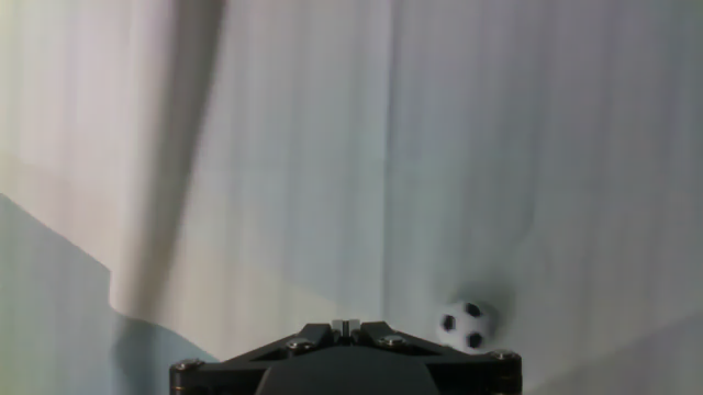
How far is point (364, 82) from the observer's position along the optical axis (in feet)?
1.074

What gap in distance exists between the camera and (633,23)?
0.313 m

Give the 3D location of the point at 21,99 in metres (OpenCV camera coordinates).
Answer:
(-0.229, -0.065, 0.342)

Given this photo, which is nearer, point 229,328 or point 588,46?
point 588,46

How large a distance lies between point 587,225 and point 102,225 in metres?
0.324

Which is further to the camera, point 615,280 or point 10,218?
point 10,218

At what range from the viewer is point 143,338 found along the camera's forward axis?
34.6 cm

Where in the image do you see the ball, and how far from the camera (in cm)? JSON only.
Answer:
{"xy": [465, 325], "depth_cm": 30.0}

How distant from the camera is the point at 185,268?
343mm

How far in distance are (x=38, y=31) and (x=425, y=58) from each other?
263mm

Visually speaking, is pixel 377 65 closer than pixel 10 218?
Yes

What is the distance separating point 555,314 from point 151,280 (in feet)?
0.893

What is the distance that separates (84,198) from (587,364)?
1.169 ft

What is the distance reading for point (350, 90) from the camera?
32.8 centimetres

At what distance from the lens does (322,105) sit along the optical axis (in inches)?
13.00

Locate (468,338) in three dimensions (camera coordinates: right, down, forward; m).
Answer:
(0.068, 0.087, 0.298)

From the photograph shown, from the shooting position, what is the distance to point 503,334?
33.1 centimetres

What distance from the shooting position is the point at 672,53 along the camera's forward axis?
0.313 meters
